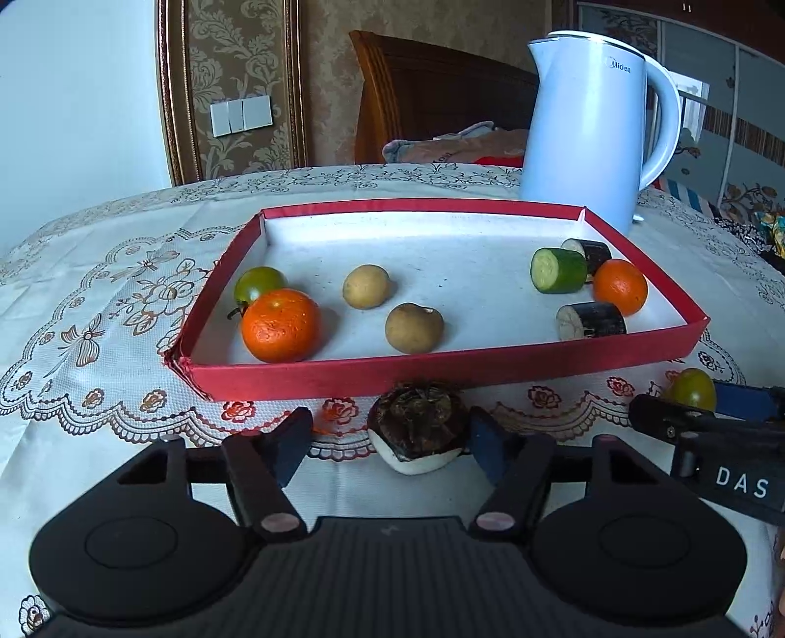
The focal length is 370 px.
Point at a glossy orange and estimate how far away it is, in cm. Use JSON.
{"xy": [279, 326], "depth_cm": 17.8}
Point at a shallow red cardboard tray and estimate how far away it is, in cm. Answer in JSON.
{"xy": [489, 366], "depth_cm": 16.7}
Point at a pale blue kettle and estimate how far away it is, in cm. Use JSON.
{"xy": [584, 147], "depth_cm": 30.8}
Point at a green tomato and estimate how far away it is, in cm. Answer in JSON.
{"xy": [254, 282], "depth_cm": 20.9}
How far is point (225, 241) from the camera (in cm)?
33.0
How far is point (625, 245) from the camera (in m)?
0.264
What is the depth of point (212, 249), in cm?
31.8
